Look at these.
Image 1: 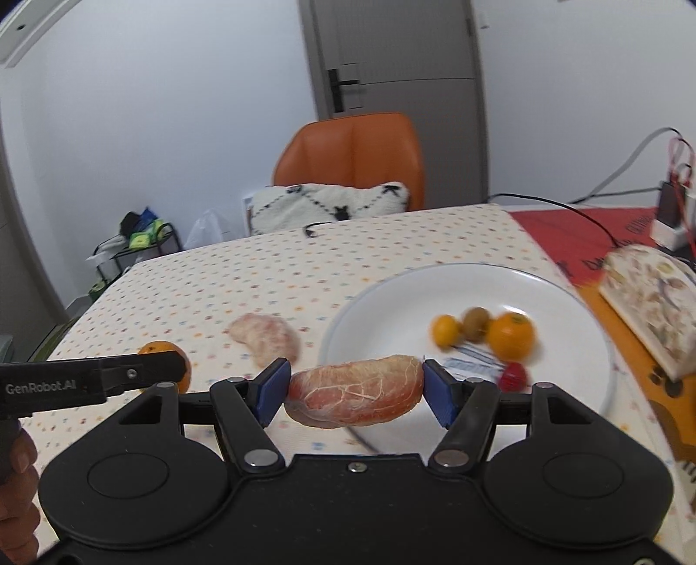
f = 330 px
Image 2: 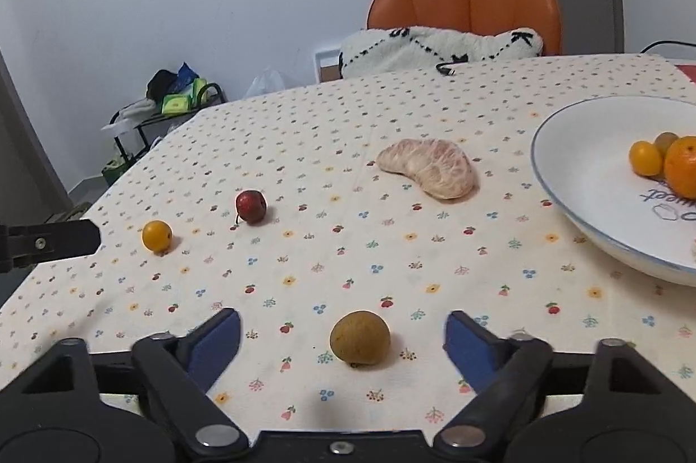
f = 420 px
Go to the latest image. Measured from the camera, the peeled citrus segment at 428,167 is 30.3 cm away.
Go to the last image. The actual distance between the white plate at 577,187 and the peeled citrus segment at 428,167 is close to 10.9 cm.
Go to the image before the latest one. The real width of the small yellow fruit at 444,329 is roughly 2.7 cm.
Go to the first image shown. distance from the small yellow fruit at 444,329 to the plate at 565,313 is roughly 10.4 cm
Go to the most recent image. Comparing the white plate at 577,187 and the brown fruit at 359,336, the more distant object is the white plate.
